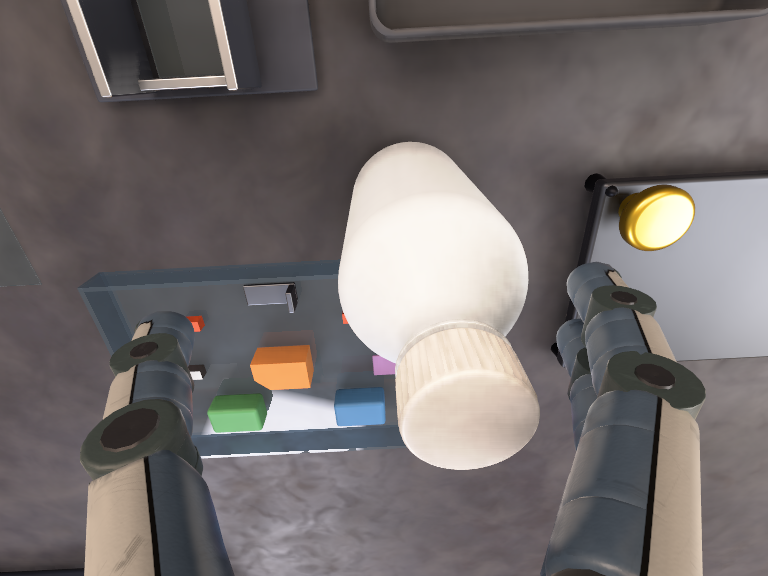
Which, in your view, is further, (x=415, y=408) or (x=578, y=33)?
(x=578, y=33)

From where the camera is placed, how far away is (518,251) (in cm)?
12.7

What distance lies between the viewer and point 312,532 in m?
0.423

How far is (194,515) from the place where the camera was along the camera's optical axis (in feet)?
0.200

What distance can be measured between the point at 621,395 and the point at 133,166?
0.268 metres

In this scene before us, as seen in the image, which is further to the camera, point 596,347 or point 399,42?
point 399,42

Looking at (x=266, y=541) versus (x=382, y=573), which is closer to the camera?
(x=266, y=541)

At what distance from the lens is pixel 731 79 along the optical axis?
214 millimetres

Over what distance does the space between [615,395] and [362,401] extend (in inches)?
9.93

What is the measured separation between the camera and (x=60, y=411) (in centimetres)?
32.6

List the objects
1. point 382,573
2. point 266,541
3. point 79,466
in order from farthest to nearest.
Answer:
1. point 382,573
2. point 266,541
3. point 79,466

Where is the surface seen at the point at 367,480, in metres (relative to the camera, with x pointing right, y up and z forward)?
(-0.016, -0.191, 0.381)

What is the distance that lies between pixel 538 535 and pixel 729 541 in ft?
0.763

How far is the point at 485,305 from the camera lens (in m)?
0.110

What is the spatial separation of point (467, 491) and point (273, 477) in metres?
0.196

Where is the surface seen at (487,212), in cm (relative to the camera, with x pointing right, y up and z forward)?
(3.4, 2.4, 12.4)

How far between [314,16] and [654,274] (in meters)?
0.255

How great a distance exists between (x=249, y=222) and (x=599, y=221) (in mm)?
219

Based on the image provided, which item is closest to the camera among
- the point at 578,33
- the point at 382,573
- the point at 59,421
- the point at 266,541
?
the point at 578,33

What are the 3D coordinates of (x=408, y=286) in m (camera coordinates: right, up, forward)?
(0.007, 0.000, 0.112)

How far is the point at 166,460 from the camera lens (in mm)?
68

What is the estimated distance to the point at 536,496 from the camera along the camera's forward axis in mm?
400

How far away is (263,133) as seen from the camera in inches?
8.76
